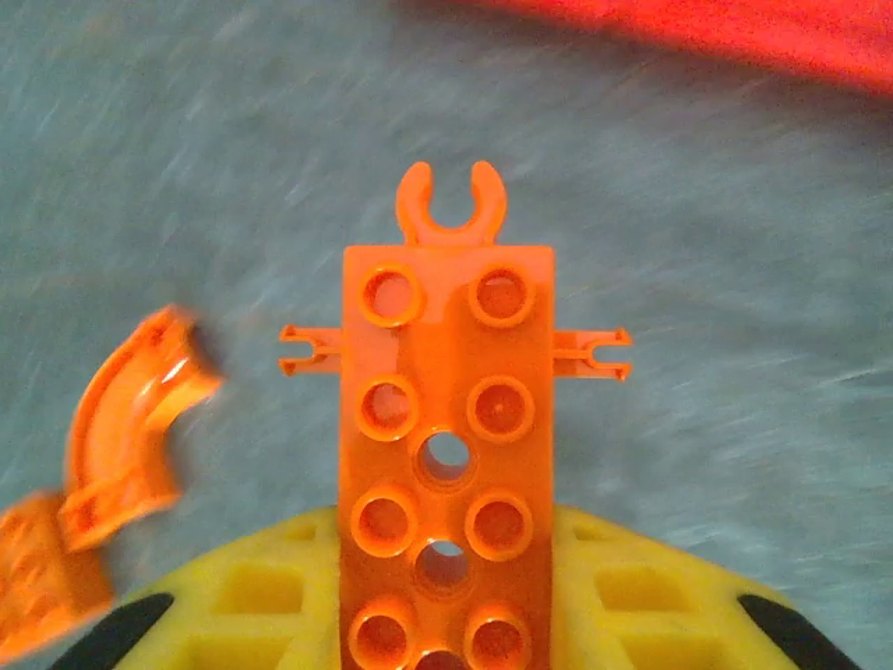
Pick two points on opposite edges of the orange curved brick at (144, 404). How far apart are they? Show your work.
True size ≈ 9.0 cm
Endpoints: (92, 546), (180, 310)
Apparent size = √((180 - 92)² + (546 - 310)²) = 252 px
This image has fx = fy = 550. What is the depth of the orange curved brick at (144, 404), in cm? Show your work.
Depth = focal length × true size / apparent size = 550 × 9.0 / 252 = 19.6 cm
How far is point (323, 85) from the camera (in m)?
0.24
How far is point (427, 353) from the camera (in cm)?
7.9
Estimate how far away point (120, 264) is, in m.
0.23
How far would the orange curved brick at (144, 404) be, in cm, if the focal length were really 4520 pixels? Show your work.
Depth = focal length × true size / apparent size = 4520 × 9.0 / 252 = 161.4 cm
